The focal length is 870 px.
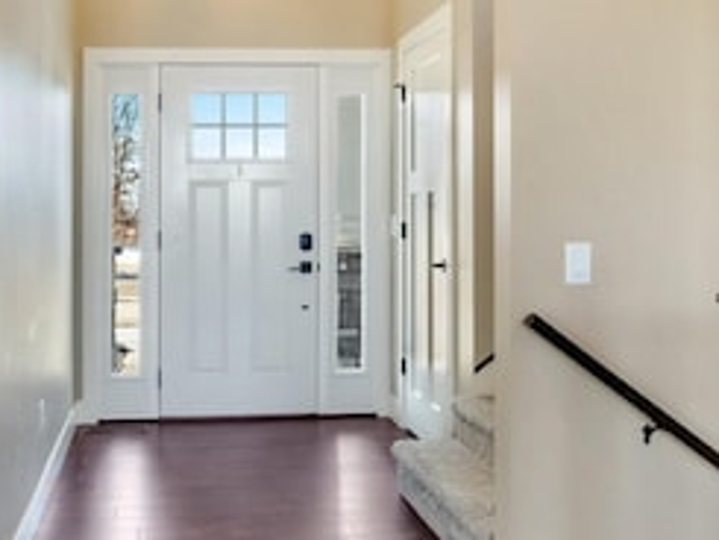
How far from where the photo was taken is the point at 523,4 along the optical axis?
2751mm

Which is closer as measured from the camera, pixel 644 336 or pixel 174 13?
pixel 644 336

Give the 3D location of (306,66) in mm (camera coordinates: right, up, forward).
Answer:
(-342, 1232, 5241)

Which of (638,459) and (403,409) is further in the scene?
(403,409)

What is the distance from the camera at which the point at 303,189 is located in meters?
5.31

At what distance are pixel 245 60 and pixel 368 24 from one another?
0.78 meters

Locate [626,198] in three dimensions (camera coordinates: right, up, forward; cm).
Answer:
(80, 23, 287)

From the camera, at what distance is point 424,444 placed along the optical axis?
12.9 ft

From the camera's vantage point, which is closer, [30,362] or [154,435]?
[30,362]

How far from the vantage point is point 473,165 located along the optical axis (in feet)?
13.2

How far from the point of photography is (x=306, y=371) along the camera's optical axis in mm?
5381

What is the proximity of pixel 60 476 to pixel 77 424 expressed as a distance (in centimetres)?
102

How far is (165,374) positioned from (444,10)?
2.62 meters

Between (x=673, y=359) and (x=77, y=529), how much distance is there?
222 centimetres

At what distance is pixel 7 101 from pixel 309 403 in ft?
10.2

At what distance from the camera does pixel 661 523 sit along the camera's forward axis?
2.93 m

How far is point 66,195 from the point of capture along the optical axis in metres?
4.52

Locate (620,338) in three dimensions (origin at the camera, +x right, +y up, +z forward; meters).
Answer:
(0.78, -0.21, 2.88)

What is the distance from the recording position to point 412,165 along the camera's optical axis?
4.96 m

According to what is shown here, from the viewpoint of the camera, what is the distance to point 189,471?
4.17 metres

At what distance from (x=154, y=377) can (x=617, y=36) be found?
3.37 m
